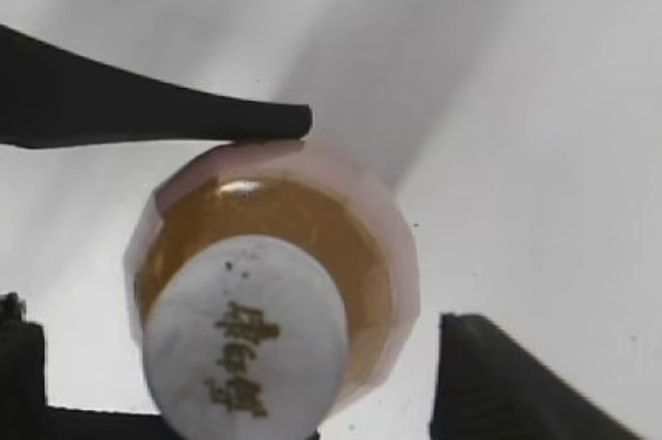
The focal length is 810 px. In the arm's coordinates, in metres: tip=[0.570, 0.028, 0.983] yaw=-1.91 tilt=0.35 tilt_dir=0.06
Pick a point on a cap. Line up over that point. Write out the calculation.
Cap: at (247, 351)
Spot straight below the gripper: (243, 377)
Offset right in the image ≈ 0.001 m
Offset up in the image ≈ 0.006 m
Image right, in the arm's axes = (cos(yaw), sin(yaw)) = (cos(-1.91), sin(-1.91)) = (-0.333, -0.943)
Image up, in the arm's axes = (-sin(yaw), cos(yaw)) = (0.943, -0.333)
Move = offset right × image right + offset up × image up = 0.001 × (-0.333, -0.943) + 0.006 × (0.943, -0.333) = (0.005, -0.003) m
Target = tip + move = (0.570, 0.028) + (0.005, -0.003) = (0.575, 0.025) m
Distance to move = √(0.005² + (-0.003)²) = 0.006 m
Lined up before moving (within 0.02 m)? 0.006 < 0.02, so yes
